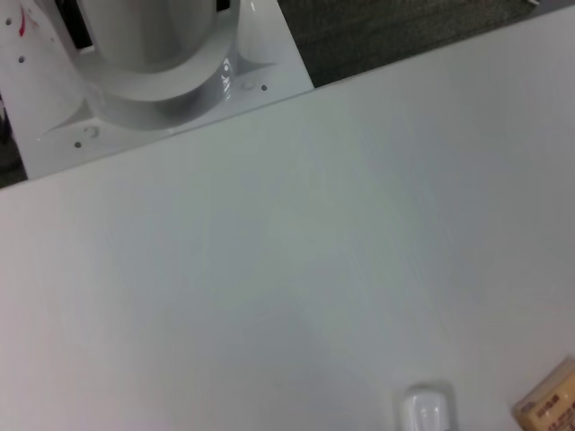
Determine whether the surface at (29, 241) is located at a distance greater than 400mm from the camera. Write 1 for yes and 0 for no.
0
Quick check: how far is the tan eraser seen at (547, 410) from the surface at (200, 274)? I need it in mm.
125
what is distance between the surface at (255, 204) and the surface at (196, 417)
I need it in mm.
75
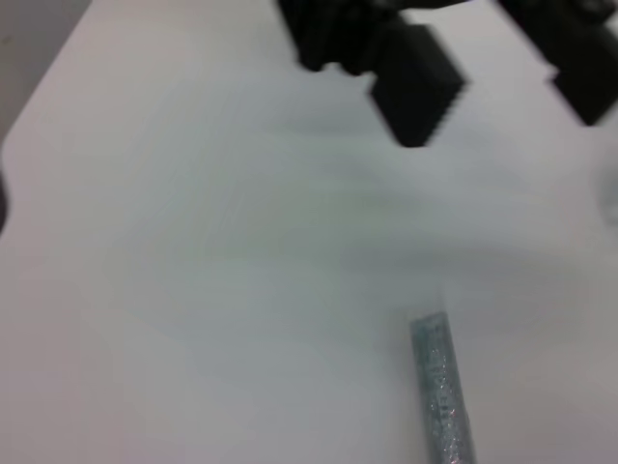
Determine whether the stick seen at (442, 397) is located at a distance greater than 140mm from the camera. Write 1 for yes and 0 for no.
1
Quick check: how far is the surface at (340, 238) from the stick seen at (442, 397)? I need it in mm.
89
what is distance between the surface at (512, 130) and the surface at (122, 361)
I need it in mm.
242
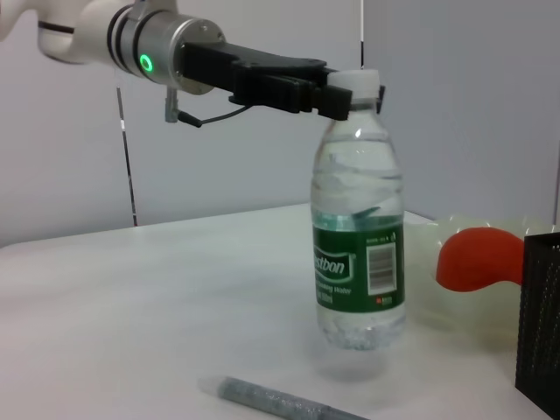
Determine whether the glue stick seen at (272, 398) is located at a distance greater than 800mm from the camera. Write 1 for yes and 0 for no.
0
Quick check: how far is the orange seen at (477, 257) from the pen holder seen at (538, 325)? I need it in mm.
141
what is distance between the glue stick seen at (272, 398) and the surface at (304, 150)
I need it in mm.
614
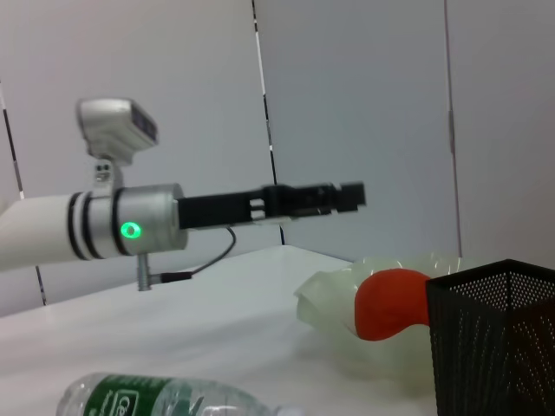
Determine whether the orange seen at (389, 305) is located at a distance greater than 1000mm from the camera. Write 1 for yes and 0 for no.
0
Quick check: how far is the surface at (186, 153) from the orange seen at (389, 305)? I need it in mm.
505
what is distance between the surface at (532, 81) and the surface at (204, 289)
I need it in mm.
492
